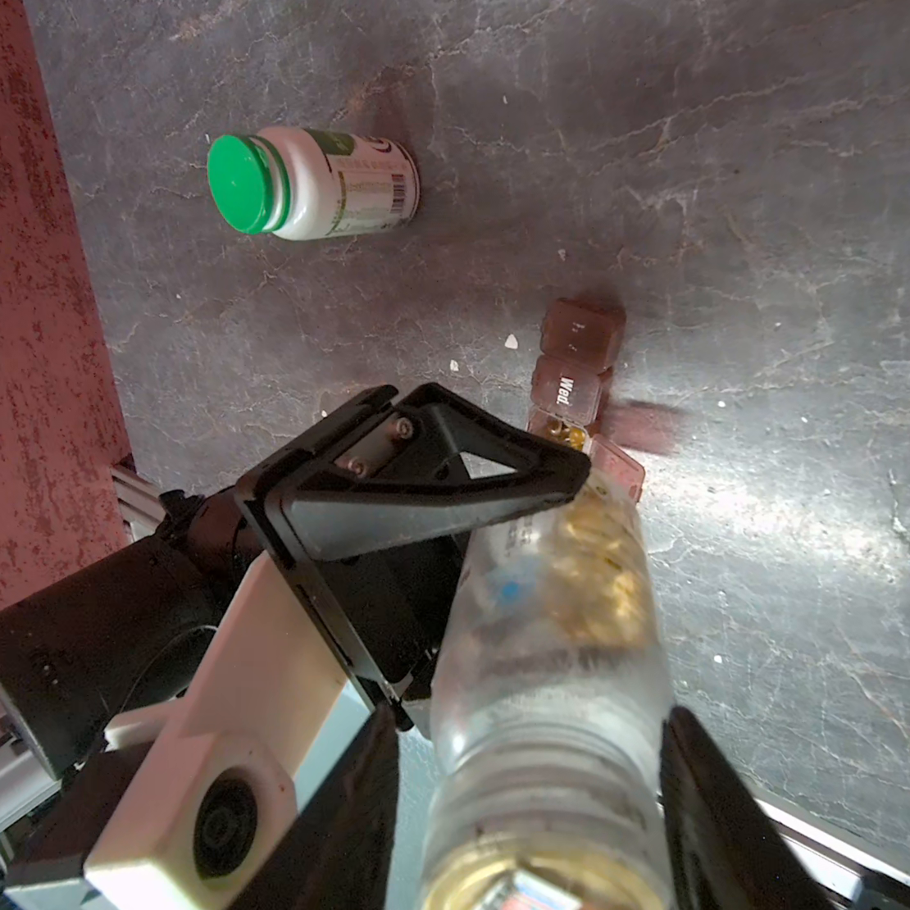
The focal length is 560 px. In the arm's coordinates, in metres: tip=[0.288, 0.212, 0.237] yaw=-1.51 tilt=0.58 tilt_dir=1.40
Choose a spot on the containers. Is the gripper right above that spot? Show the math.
Containers: pixel (573, 361)
Going straight down, the gripper lands at: (514, 746)
Error right in the picture ≈ -0.090 m (measured in the arm's xy plane; from this camera angle, the point appears right of the landing spot)
Error up in the picture ≈ 0.014 m
Picture right, in the arm's axes = (cos(yaw), sin(yaw)) = (cos(-1.51), sin(-1.51)) = (0.061, -0.998)
Picture up, in the arm's axes = (-sin(yaw), cos(yaw)) = (0.998, 0.061)
Move = error right × picture right + error up × picture up = -0.090 × (0.061, -0.998) + 0.014 × (0.998, 0.061) = (0.008, 0.091) m
Goal = tip + move = (0.288, 0.212) + (0.008, 0.091) = (0.296, 0.303) m
Distance to move = √(0.008² + 0.091²) = 0.091 m
Lined up (within 0.02 m)? 0.091 ≥ 0.02, so no
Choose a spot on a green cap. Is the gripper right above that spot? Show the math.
Green cap: pixel (240, 184)
Going straight down, the gripper lands at: (514, 746)
Error right in the picture ≈ -0.219 m
Error up in the picture ≈ 0.093 m
Picture right, in the arm's axes = (cos(yaw), sin(yaw)) = (cos(-1.51), sin(-1.51)) = (0.061, -0.998)
Picture up, in the arm's axes = (-sin(yaw), cos(yaw)) = (0.998, 0.061)
Move = error right × picture right + error up × picture up = -0.219 × (0.061, -0.998) + 0.093 × (0.998, 0.061) = (0.079, 0.224) m
Goal = tip + move = (0.288, 0.212) + (0.079, 0.224) = (0.367, 0.436) m
Distance to move = √(0.079² + 0.224²) = 0.238 m
Lined up (within 0.02 m)? 0.238 ≥ 0.02, so no
